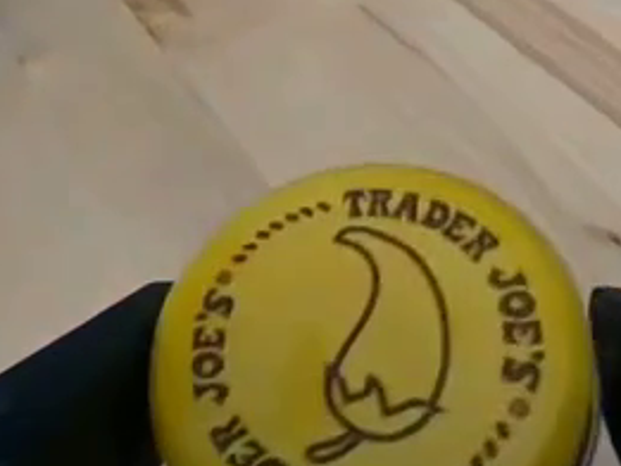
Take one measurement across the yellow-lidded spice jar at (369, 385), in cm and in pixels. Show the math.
True span ≈ 4.6 cm
Endpoints: (151, 385), (596, 385)
Span in the image = 596 − 151 = 445 px
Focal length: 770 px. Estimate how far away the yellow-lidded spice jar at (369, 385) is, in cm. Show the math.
Depth = focal length × true span ÷ span in the image = 770 × 4.6 ÷ 445 = 8.0 cm
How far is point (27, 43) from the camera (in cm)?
29.5
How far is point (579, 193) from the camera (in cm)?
21.5
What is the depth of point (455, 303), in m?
0.081
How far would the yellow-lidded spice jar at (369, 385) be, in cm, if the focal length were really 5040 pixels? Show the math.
Depth = focal length × true span ÷ span in the image = 5040 × 4.6 ÷ 445 = 52.1 cm
